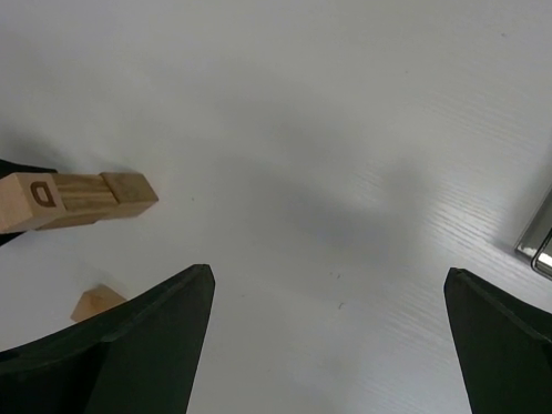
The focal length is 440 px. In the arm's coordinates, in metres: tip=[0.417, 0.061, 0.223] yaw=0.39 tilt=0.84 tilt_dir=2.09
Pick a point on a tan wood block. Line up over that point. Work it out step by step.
Tan wood block: pixel (23, 201)
Spot straight below the gripper: (366, 233)
Error right in the picture ≈ -0.202 m
Error up in the picture ≈ 0.028 m
Picture right, in the arm's axes = (cos(yaw), sin(yaw)) = (cos(0.39), sin(0.39)) = (0.925, 0.380)
Picture up, in the arm's axes = (-sin(yaw), cos(yaw)) = (-0.380, 0.925)
Move = error right · picture right + error up · picture up = -0.202 · (0.925, 0.380) + 0.028 · (-0.380, 0.925) = (-0.197, -0.051) m
Goal = tip + move = (0.417, 0.061) + (-0.197, -0.051) = (0.220, 0.010) m
Distance to move = √((-0.197)² + (-0.051)²) = 0.203 m
Lined up to begin with (within 0.02 m)? 0.203 ≥ 0.02, so no
